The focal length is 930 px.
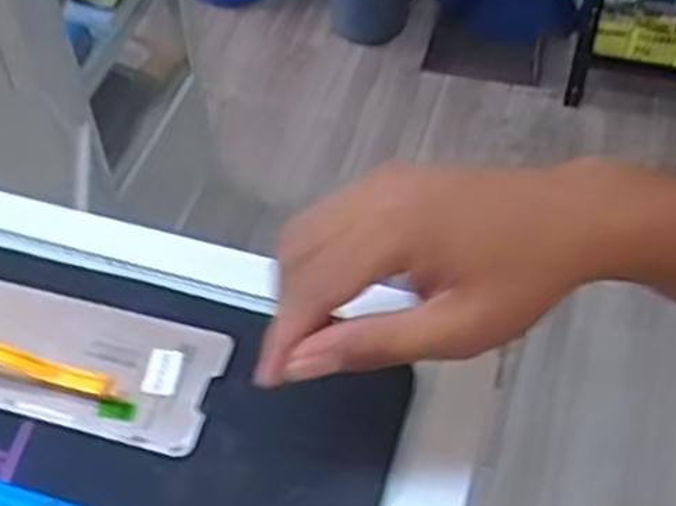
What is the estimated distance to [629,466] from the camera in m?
1.506

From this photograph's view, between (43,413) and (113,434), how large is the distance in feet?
0.122

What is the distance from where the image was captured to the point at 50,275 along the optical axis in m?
0.504

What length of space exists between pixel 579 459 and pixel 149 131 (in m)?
0.903

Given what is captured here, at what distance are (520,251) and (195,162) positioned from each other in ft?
4.647

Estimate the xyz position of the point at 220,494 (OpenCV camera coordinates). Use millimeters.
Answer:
(-55, 112, 428)

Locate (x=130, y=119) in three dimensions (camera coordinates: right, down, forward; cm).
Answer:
(-35.9, -22.9, 158.3)

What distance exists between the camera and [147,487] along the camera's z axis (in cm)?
43.0

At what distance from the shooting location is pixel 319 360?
0.373 metres

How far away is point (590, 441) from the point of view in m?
1.499

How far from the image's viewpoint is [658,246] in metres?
0.382

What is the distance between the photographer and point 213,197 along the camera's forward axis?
1.753 metres

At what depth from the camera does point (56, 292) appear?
0.496 metres

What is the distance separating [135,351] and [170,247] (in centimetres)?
6.7

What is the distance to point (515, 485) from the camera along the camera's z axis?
1503mm

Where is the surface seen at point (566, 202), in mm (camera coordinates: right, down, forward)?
(91, -20, 383)

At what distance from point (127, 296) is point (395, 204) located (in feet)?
0.628
